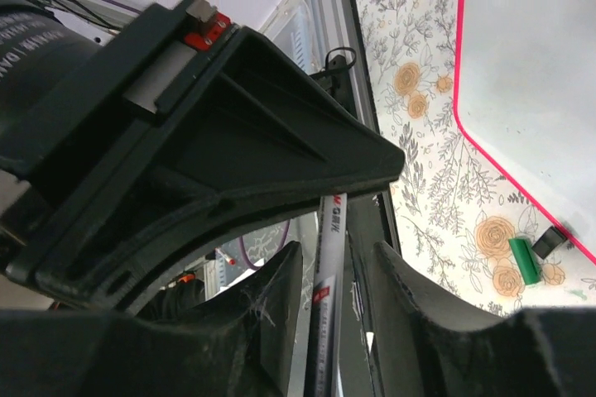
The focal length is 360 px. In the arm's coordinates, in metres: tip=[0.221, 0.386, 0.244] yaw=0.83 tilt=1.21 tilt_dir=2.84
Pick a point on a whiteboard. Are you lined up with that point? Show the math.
Whiteboard: pixel (570, 68)
Going straight down, the gripper lands at: (336, 246)
Gap right in the image: about 0.061 m
Gap up in the image: about 0.098 m
Image right, in the arm's axes = (cos(yaw), sin(yaw)) = (cos(0.83), sin(0.83)) = (0.675, 0.738)
Image up, in the arm's axes = (-sin(yaw), cos(yaw)) = (-0.738, 0.675)
Move = gap right * image right + gap up * image up = 0.061 * (0.675, 0.738) + 0.098 * (-0.738, 0.675) = (-0.031, 0.111) m
New position = tip + move = (0.221, 0.386) + (-0.031, 0.111) = (0.190, 0.497) m
Distance to move = sqrt((-0.031)^2 + 0.111^2) = 0.115 m
Lined up (within 0.02 m)? 0.115 >= 0.02, so no
